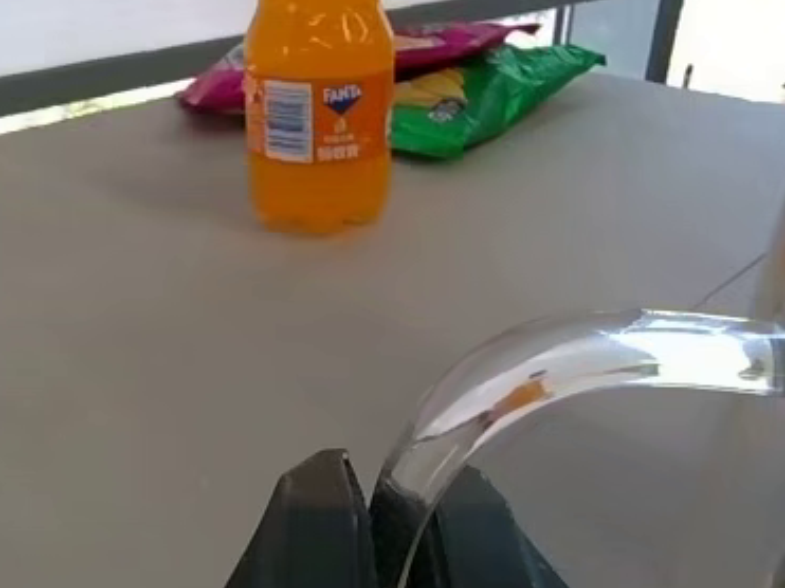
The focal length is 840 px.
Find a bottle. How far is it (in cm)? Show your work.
Pixel: (320, 41)
Edge pixels: (246, 64), (392, 64)
Size in the image = 392 − 246 = 146 px
Real size ≈ 6.0 cm
Depth = focal length × real size / size in the image = 840 × 6.0 / 146 = 34.5 cm
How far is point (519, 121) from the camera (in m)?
0.52
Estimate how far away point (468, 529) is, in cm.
7.5
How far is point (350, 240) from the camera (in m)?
0.37
